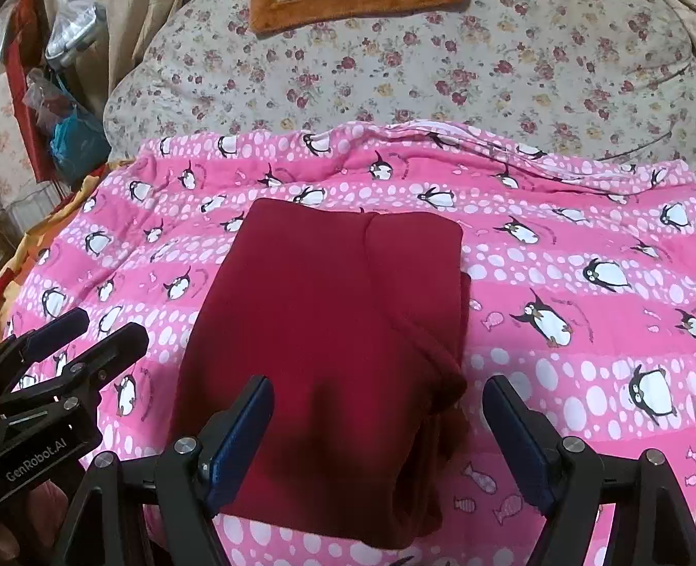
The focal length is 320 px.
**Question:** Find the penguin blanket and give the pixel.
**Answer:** (600, 322)

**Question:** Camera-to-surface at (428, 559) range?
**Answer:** 0.126 metres

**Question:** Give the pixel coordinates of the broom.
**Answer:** can't see any broom

